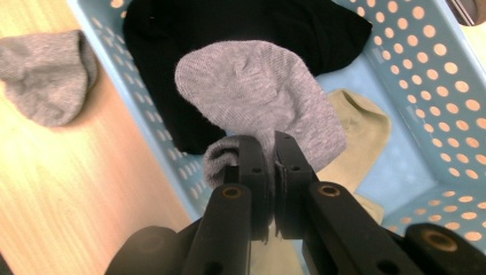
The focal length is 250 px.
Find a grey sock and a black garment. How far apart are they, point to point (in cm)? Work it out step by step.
Grey sock: pixel (47, 62), depth ~ 20.9 cm
Black garment: pixel (171, 26), depth ~ 21.9 cm
Offset in the image plane ~ 10.7 cm
Depth offset = 21.9 - 20.9 = 1.0 cm
Distance = sqrt(offset in the image plane**2 + depth offset**2) = sqrt(10.7**2 + 1.0**2) = 10.7 cm
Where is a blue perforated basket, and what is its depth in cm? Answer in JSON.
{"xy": [415, 71], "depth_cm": 20.0}
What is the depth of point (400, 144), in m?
0.237
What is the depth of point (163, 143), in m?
0.165
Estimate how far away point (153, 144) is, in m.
0.154
